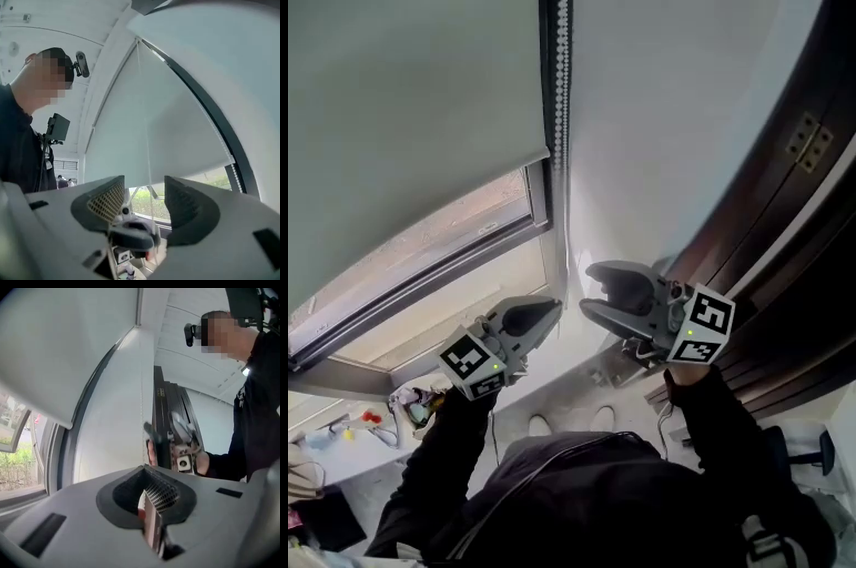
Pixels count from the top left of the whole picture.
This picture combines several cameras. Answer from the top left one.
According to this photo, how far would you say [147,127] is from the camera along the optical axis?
50.8 cm

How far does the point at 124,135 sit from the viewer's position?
0.724 meters

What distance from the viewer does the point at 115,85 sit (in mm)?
1066

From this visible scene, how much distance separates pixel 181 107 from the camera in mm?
347

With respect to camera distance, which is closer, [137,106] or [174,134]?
[174,134]

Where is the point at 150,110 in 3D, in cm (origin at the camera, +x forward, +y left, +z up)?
(49.8, -5.9, 16.6)

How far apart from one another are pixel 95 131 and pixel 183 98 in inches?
69.42

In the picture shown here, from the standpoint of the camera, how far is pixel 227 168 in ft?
0.677

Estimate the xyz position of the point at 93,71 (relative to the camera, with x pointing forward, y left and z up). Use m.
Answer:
(1.059, 0.682, 0.978)

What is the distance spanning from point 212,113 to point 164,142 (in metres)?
0.224

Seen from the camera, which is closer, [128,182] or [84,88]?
[128,182]

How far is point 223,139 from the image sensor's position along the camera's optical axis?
0.218 meters

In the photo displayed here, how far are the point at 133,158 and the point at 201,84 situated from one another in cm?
53.5

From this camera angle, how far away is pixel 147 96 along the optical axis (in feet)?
1.737

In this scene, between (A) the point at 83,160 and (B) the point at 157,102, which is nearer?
(B) the point at 157,102

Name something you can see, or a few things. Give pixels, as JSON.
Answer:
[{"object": "chain", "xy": [146, 136]}]

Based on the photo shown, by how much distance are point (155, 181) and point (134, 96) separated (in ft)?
1.937

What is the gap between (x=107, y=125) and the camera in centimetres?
113.1
